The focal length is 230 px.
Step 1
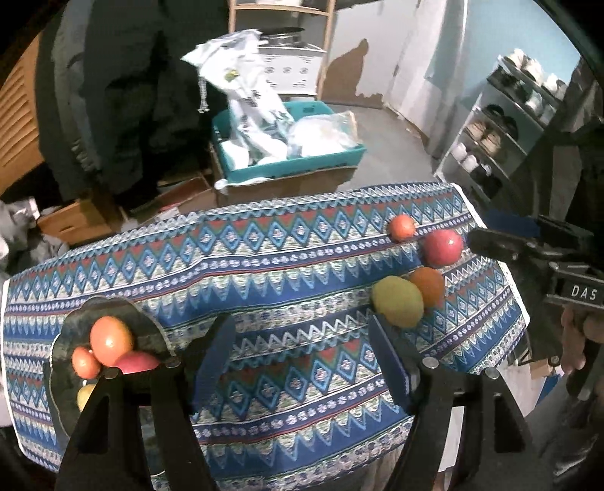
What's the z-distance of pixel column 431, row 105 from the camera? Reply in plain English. Maybe 1210 millimeters.
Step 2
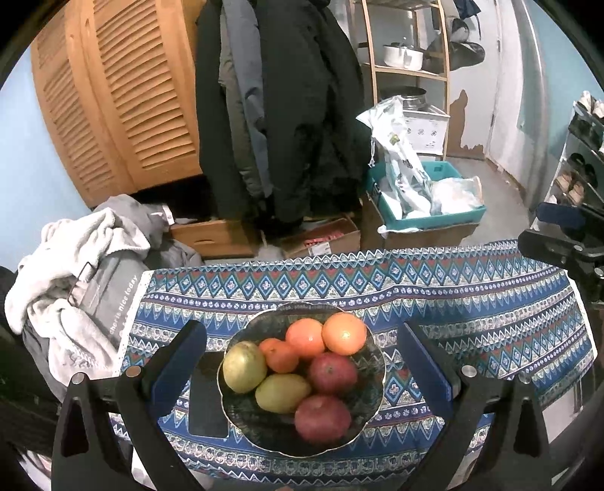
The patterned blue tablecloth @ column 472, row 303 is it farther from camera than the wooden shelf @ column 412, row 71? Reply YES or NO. NO
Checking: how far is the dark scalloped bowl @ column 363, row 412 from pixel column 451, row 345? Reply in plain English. My estimate is 185 millimeters.
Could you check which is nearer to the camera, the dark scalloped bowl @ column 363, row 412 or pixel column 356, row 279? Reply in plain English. It's the dark scalloped bowl @ column 363, row 412.
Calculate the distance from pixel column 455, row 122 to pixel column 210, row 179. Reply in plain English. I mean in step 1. approx 1449 millimeters
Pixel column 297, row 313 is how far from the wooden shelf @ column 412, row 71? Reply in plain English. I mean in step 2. My estimate is 815 millimeters.
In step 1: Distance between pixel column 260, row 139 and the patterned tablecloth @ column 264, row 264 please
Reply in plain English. Around 331 millimeters.
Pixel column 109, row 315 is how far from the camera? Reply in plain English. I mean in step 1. It's roughly 219 millimeters from the lens.
